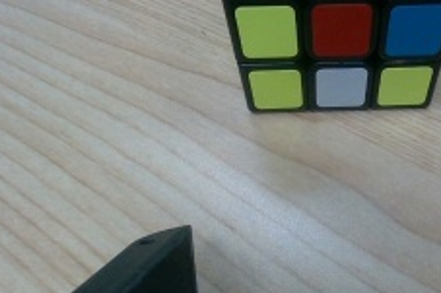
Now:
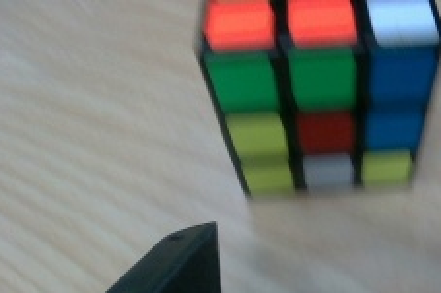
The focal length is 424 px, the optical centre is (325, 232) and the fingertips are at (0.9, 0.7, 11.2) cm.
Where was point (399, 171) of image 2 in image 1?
[418, 92]
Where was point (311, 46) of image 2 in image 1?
out of view
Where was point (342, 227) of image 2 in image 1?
[354, 144]
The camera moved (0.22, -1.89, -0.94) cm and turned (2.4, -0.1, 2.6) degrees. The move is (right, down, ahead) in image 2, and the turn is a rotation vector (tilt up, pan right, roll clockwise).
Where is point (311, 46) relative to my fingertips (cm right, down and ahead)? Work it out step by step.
Match in image 1: out of view, so can't triangulate
Depth by eye ≈ 9.4 cm
Right of the camera = (x − centre x) × depth / focal length = (311 − 325) × 9.4 / 424 = -0.3 cm
Down from the camera = (y − centre y) × depth / focal length = (46 − 232) × 9.4 / 424 = -4.1 cm
From the fingertips = (right, down, depth) − fingertips = (-0.3, -4.1, 9.4) − (0.9, 0.7, 11.2) = (-1.2, -4.8, -1.8) cm
Between the fingers? no
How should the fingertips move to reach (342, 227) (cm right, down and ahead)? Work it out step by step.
Match in image 1: (354, 144)
Lens distortion: small
Corrected for the turn = (354, 144) rotated by (-2.4, 0.1, -2.6) degrees = (351, 161)
Shift in y = 161 − 227 = -66 px
Pixels from centre = 161 − 232 = -71 px
Depth = (focal length × move down − pixels from centre × move ahead) / shift = (424 × (-1.89) − (-71) × (-0.94)) / (-66) = (-801.36 − 66.74) / (-66) = -868.1 / (-66) = 13.2 cm
Right of the camera = (x − centre x) × depth / focal length = (342 − 325) × 13.2 / 424 = 0.5 cm
Down from the camera = (y − centre y) × depth / focal length = (227 − 232) × 13.2 / 424 = -0.2 cm
From the fingertips = (right, down, depth) − fingertips = (0.5, -0.2, 13.2) − (0.9, 0.7, 11.2) = (-0.4, -0.9, 2.0) cm
Between the fingers? no
